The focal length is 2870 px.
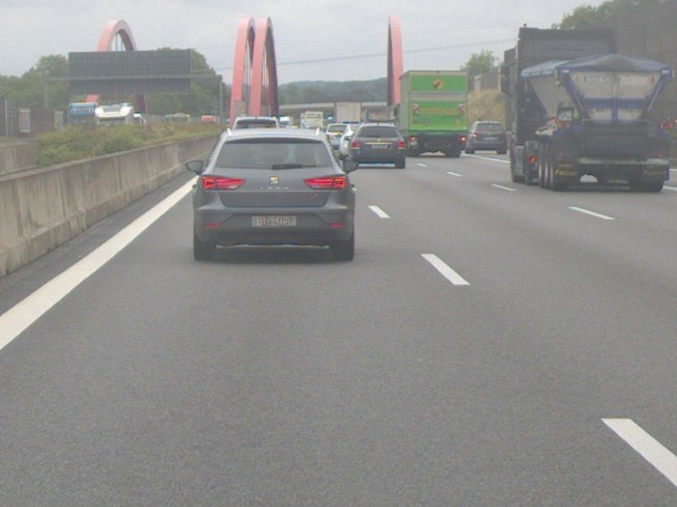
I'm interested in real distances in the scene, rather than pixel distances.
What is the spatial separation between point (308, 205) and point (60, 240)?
3704mm

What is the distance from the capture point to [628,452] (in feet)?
43.0

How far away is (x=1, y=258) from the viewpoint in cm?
2484

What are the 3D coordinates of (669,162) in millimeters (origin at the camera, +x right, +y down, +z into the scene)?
(6948, -1893, 60538)

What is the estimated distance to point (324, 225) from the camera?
2815 cm

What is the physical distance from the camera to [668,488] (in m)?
11.8

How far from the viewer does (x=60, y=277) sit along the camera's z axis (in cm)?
2633

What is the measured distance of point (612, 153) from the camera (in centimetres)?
6094

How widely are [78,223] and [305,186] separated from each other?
18.5 feet

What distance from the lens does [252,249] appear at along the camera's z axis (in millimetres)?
28850

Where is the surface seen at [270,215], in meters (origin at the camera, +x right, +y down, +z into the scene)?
(-0.67, -0.37, 28.37)

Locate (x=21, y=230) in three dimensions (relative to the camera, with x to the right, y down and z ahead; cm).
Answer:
(-302, -21, 2729)

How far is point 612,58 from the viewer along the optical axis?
60327 mm

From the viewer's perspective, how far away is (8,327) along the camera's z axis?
66.5 feet
